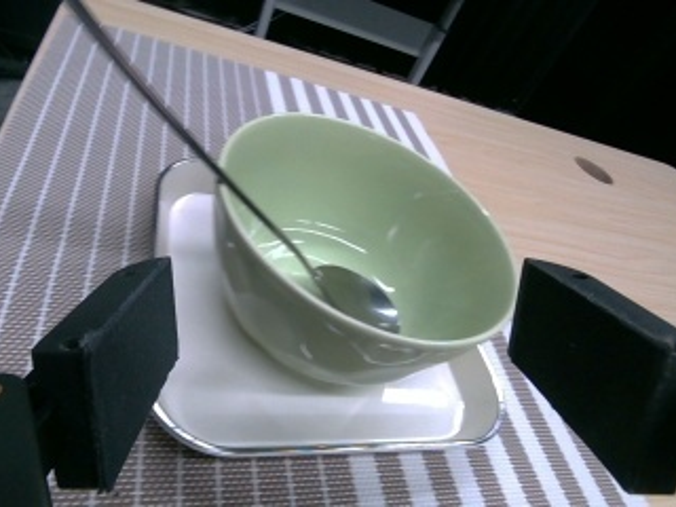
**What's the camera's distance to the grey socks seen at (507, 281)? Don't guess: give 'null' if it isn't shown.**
null

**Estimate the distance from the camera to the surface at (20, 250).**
Roughly 6.9 in

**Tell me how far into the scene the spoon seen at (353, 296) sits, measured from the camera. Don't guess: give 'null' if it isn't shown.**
Roughly 7.8 in

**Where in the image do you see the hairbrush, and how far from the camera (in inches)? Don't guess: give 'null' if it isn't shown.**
null

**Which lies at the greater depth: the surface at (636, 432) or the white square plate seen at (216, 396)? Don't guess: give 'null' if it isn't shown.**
The white square plate seen at (216, 396)

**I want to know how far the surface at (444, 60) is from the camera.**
Roughly 97.2 in

